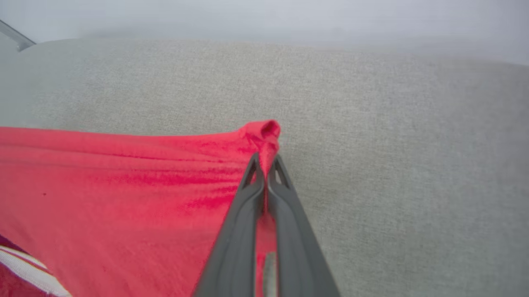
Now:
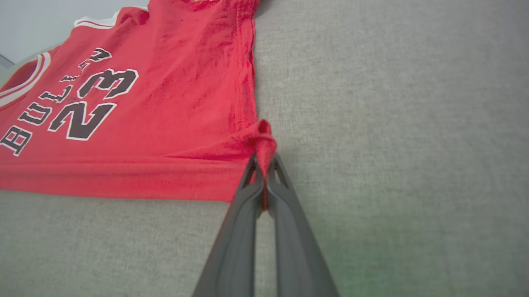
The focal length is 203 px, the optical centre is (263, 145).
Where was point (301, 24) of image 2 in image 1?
[341, 185]
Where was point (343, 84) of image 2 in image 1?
[363, 286]
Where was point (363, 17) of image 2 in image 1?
[401, 199]
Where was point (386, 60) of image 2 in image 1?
[405, 270]
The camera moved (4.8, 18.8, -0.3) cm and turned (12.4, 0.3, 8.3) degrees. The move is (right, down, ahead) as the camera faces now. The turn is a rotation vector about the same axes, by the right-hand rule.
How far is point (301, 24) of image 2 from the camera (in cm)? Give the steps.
In image 1: (341, 185)
Lens distortion: small
Corrected for the turn = (341, 185) rotated by (-12.4, -0.3, -8.3) degrees = (353, 220)
Disparity in y = 220 - 24 = 196 px
Pixels from centre = 220 - 145 = 75 px
Depth = (focal length * move down - pixels from centre * move ahead) / disparity = (203 * 18.8 - 75 * (-0.3)) / 196 = (3816.4 - (-22.5)) / 196 = 3838.9 / 196 = 19.6 cm
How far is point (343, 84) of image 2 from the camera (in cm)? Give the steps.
In image 1: (363, 286)
Lens distortion: small
Corrected for the turn = (363, 286) rotated by (-12.4, -0.3, -8.3) degrees = (408, 342)
Disparity in y = 342 - 84 = 258 px
Pixels from centre = 342 - 145 = 197 px
Depth = (focal length * move down - pixels from centre * move ahead) / disparity = (203 * 18.8 - 197 * (-0.3)) / 258 = (3816.4 - (-59.1)) / 258 = 3875.5 / 258 = 15.0 cm
